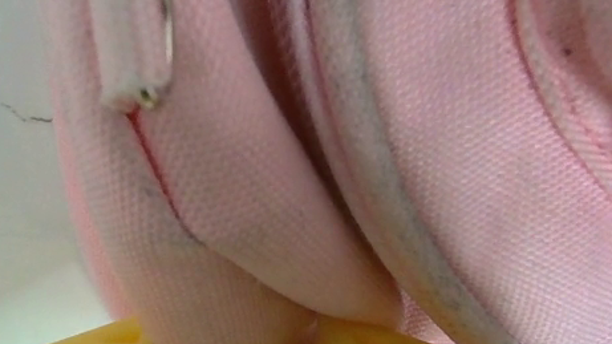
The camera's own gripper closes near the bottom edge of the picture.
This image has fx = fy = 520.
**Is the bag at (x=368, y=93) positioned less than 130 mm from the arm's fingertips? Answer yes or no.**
yes

